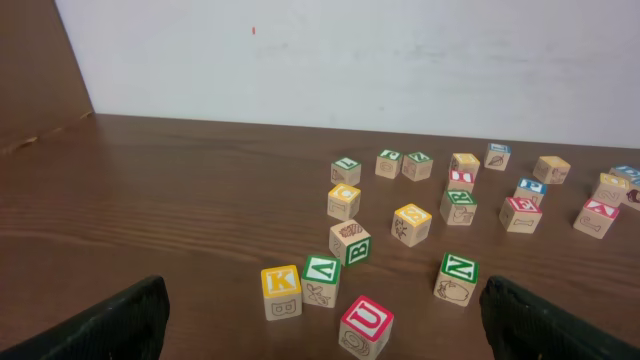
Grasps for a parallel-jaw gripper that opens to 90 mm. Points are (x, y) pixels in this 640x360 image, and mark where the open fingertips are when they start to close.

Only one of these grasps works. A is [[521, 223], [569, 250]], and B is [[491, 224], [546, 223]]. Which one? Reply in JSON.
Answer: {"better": "B", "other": "finger_hits_object"}

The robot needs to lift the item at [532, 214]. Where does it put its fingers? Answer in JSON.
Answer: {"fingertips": [[498, 208], [540, 233]]}

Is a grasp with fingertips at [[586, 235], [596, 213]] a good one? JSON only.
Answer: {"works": true}

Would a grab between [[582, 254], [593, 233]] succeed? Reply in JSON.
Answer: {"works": false, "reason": "misses"}

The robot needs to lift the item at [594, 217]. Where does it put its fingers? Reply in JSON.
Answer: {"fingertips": [[575, 234], [619, 220]]}

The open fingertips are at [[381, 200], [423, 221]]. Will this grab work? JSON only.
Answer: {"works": false, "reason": "slips"}

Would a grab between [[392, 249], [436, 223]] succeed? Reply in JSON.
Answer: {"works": true}

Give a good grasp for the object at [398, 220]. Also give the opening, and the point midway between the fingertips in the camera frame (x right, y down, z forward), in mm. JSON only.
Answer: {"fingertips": [[380, 227], [438, 239]], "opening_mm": 62, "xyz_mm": [95, 58, 357]}

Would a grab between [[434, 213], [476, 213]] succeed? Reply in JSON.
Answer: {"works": true}

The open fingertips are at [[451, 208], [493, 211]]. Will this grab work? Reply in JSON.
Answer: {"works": false, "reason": "finger_hits_object"}

